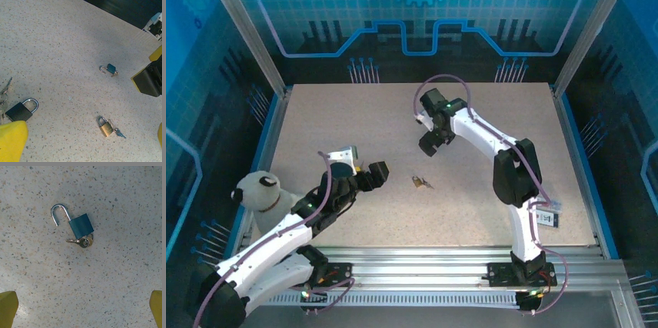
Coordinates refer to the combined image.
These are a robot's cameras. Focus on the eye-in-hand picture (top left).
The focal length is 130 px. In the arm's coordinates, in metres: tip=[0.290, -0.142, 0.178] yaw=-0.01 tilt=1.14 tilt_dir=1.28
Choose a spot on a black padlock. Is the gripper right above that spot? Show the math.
Black padlock: pixel (21, 110)
Spot straight below the gripper: (38, 149)
Error right in the picture ≈ -0.044 m
Error up in the picture ≈ 0.055 m
Picture right, in the arm's axes = (cos(yaw), sin(yaw)) = (cos(-0.01), sin(-0.01)) = (1.000, -0.010)
Picture up, in the arm's axes = (-sin(yaw), cos(yaw)) = (0.010, 1.000)
Move = error right · picture right + error up · picture up = -0.044 · (1.000, -0.010) + 0.055 · (0.010, 1.000) = (-0.043, 0.055) m
New position = tip + move = (0.290, -0.142) + (-0.043, 0.055) = (0.247, -0.087) m
Distance to move = √((-0.043)² + 0.055²) = 0.070 m
Lined up (within 0.02 m)? 0.070 ≥ 0.02, so no
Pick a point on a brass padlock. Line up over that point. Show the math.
Brass padlock: pixel (106, 126)
Spot straight below the gripper: (38, 149)
Error right in the picture ≈ 0.129 m
Error up in the picture ≈ 0.054 m
Picture right, in the arm's axes = (cos(yaw), sin(yaw)) = (cos(-0.01), sin(-0.01)) = (1.000, -0.010)
Picture up, in the arm's axes = (-sin(yaw), cos(yaw)) = (0.010, 1.000)
Move = error right · picture right + error up · picture up = 0.129 · (1.000, -0.010) + 0.054 · (0.010, 1.000) = (0.130, 0.053) m
New position = tip + move = (0.290, -0.142) + (0.130, 0.053) = (0.420, -0.089) m
Distance to move = √(0.130² + 0.053²) = 0.140 m
Lined up to begin with (within 0.02 m)? 0.140 ≥ 0.02, so no
